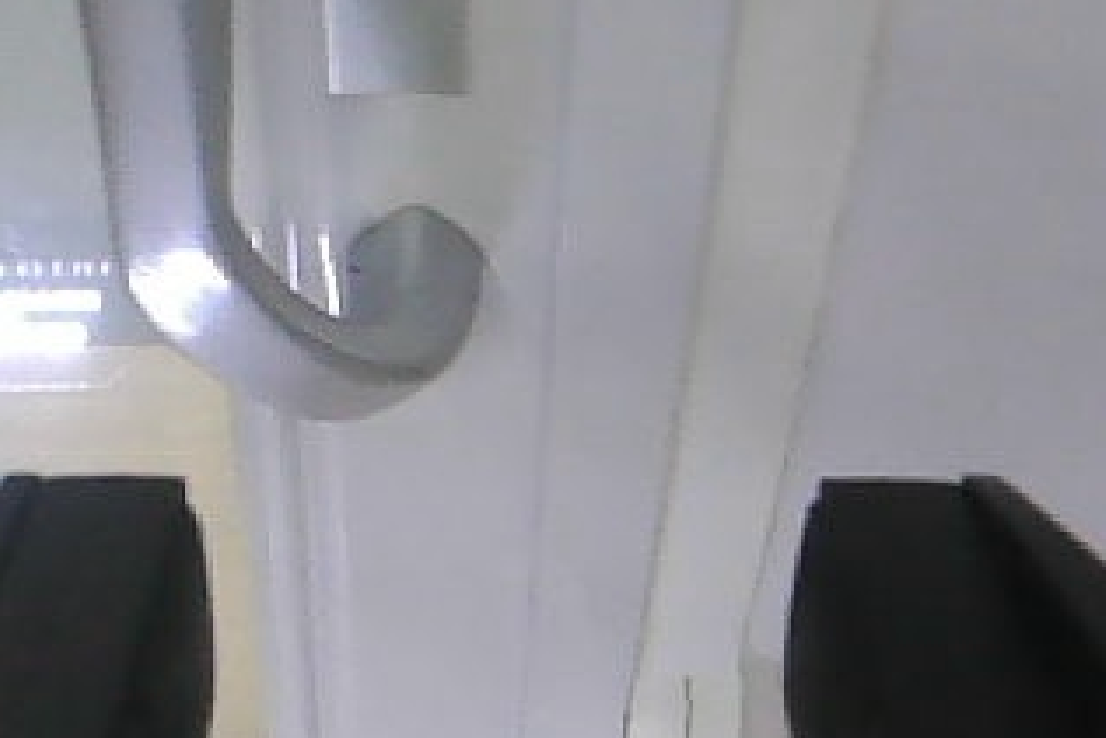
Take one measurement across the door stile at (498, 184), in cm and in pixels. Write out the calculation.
Real size ≈ 7.4 cm
Opposite edges: (359, 160), (707, 222)
Size in the image = √((707 - 359)² + (222 - 160)²) = 353 px
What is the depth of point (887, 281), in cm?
37.9
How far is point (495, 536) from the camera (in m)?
0.426
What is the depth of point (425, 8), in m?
0.313
